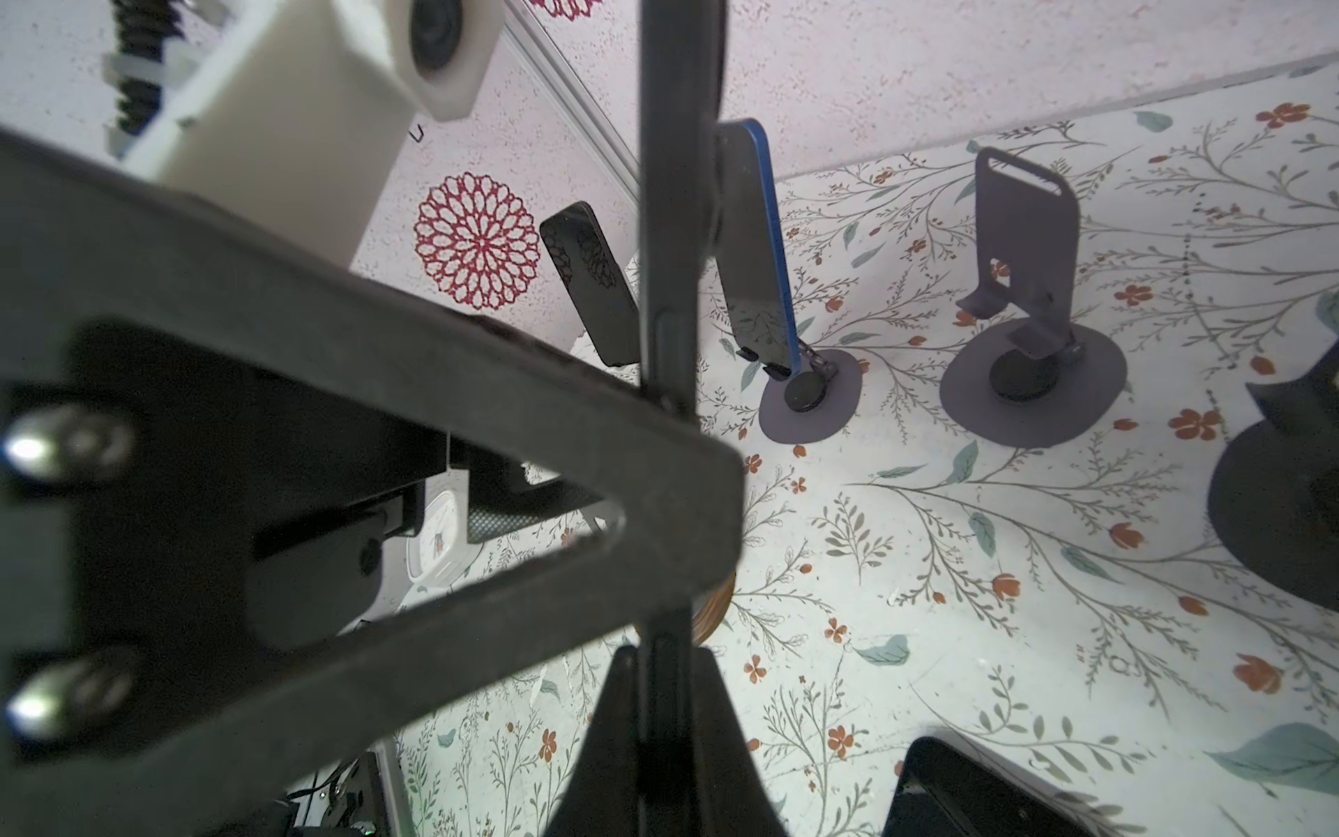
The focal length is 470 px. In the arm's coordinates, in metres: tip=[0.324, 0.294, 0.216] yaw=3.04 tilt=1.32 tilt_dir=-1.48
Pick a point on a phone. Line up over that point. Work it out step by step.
Phone: at (569, 231)
Where the gripper would land: (939, 807)
Offset right in the picture ≈ -0.122 m
Offset up in the picture ≈ 0.373 m
Picture right, in the arm's axes = (cos(yaw), sin(yaw)) = (cos(3.04), sin(3.04)) = (-0.995, 0.101)
Picture up, in the arm's axes = (-sin(yaw), cos(yaw)) = (-0.101, -0.995)
Move = offset right × picture right + offset up × picture up = -0.122 × (-0.995, 0.101) + 0.373 × (-0.101, -0.995) = (0.084, -0.383) m
Goal = tip + move = (0.324, 0.294) + (0.084, -0.383) = (0.408, -0.089) m
Distance to move = √(0.084² + (-0.383)²) = 0.392 m
Already lined up (within 0.02 m)? 0.392 ≥ 0.02, so no
